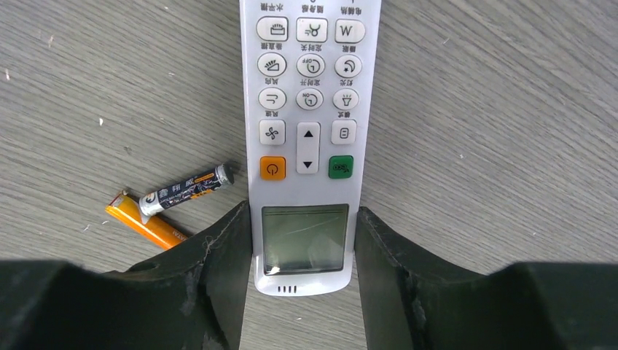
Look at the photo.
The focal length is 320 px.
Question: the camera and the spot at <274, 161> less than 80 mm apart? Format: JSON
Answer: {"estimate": false}

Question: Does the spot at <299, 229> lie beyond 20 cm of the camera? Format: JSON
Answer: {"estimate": false}

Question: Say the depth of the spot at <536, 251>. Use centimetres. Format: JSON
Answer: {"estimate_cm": 17.8}

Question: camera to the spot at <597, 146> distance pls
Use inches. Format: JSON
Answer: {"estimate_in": 6.0}

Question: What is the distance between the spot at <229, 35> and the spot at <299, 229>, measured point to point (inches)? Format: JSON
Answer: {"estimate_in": 3.2}

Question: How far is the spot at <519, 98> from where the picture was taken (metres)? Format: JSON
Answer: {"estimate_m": 0.140}

